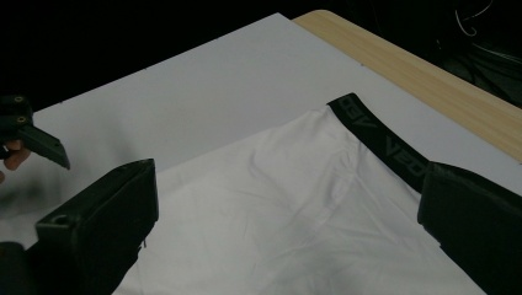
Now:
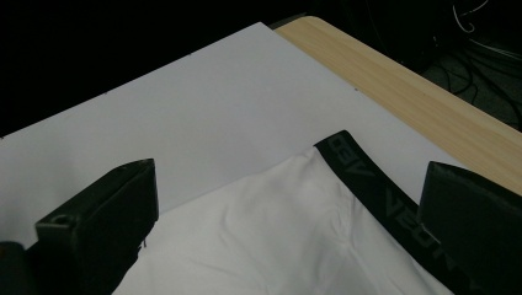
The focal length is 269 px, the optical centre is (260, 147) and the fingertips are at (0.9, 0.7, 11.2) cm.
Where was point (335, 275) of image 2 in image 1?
[344, 195]
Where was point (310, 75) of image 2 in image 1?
[323, 54]
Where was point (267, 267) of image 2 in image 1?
[289, 191]
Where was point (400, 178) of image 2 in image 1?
[398, 129]
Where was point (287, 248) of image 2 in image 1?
[305, 178]
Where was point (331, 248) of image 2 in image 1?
[341, 177]
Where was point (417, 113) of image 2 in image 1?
[416, 85]
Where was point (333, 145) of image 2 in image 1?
[342, 104]
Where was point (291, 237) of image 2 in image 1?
[308, 170]
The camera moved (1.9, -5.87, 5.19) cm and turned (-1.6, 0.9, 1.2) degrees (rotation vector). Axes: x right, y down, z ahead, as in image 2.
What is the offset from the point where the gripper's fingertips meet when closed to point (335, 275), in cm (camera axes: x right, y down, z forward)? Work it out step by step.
Same point in image 1: (344, 195)
Lens distortion: small
Without the rotation = (344, 195) rotated by (1.6, -0.9, -1.2) degrees = (340, 185)
Shift in y = 185 − 275 = -90 px
Pixels from centre = 185 − 147 = 38 px
Depth = (focal length × move down − pixels from centre × move ahead) ÷ shift = (269 × (-5.87) − 38 × 5.19) ÷ (-90) = (-1579.03 − 197.22) ÷ (-90) = -1776.25 ÷ (-90) = 19.7 cm
Right of the camera ≈ 5.6 cm
Down from the camera ≈ 9.6 cm
From the fingertips = (right, down, depth) − fingertips = (5.6, 9.6, 19.7) − (0.9, 0.7, 11.2) = (4.7, 8.9, 8.5) cm
Would the fingertips close on that exact spot? no
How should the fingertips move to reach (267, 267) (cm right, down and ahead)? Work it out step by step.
Same point in image 1: (289, 191)
Lens distortion: small
Without the rotation = (289, 191) rotated by (1.6, -0.9, -1.2) degrees = (285, 183)
Shift in y = 183 − 267 = -84 px
Pixels from centre = 183 − 147 = 36 px
Depth = (focal length × move down − pixels from centre × move ahead) ÷ shift = (269 × (-5.87) − 36 × 5.19) ÷ (-84) = (-1579.03 − 186.84) ÷ (-84) = -1765.87 ÷ (-84) = 21.0 cm
Right of the camera = (x − centre x) × depth ÷ focal length = (267 − 260) × 21.0 ÷ 269 = 0.5 cm
Down from the camera = (y − centre y) × depth ÷ focal length = (267 − 147) × 21.0 ÷ 269 = 9.4 cm
From the fingertips = (right, down, depth) − fingertips = (0.5, 9.4, 21.0) − (0.9, 0.7, 11.2) = (-0.4, 8.7, 9.8) cm
Would the fingertips close on that exact spot? no
